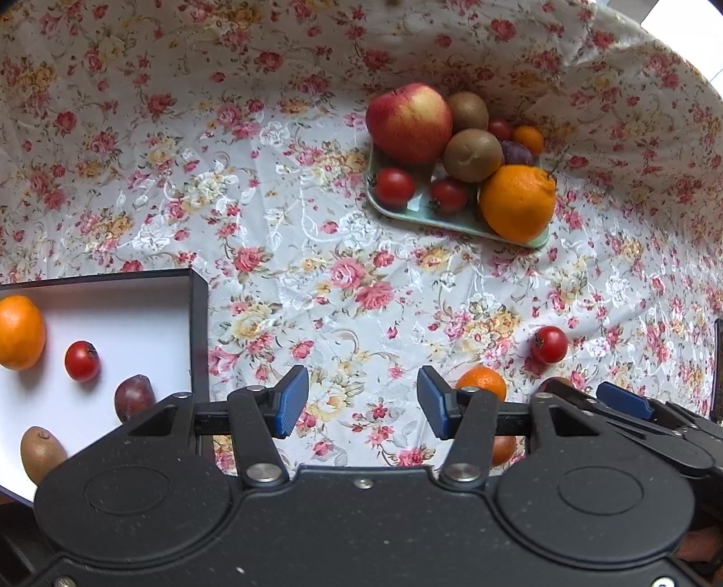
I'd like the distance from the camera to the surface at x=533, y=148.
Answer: 0.304 m
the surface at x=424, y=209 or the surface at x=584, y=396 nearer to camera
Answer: the surface at x=584, y=396
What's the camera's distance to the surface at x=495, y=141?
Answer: 0.244 m
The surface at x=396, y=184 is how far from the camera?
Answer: 0.268 m
